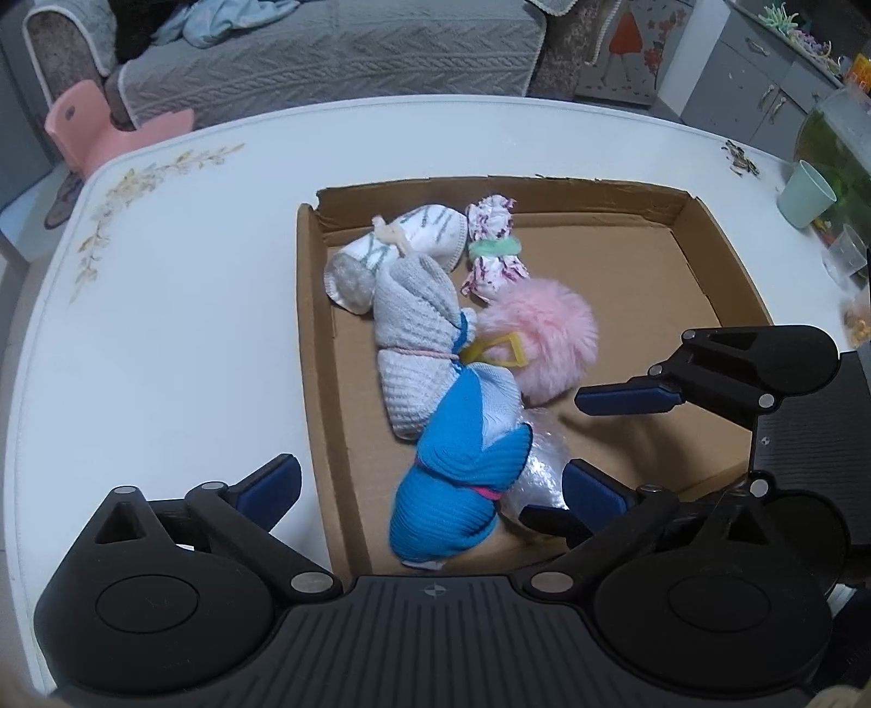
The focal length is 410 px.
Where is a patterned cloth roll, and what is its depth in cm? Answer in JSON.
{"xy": [492, 245], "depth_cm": 24.3}
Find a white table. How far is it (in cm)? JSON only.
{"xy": [163, 326], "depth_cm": 23.8}
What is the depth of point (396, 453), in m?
0.220
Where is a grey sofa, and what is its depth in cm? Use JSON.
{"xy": [326, 49], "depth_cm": 71.6}
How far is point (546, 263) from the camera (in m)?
0.280
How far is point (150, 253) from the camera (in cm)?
26.2
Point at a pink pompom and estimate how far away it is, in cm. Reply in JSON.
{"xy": [544, 338], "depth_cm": 19.5}
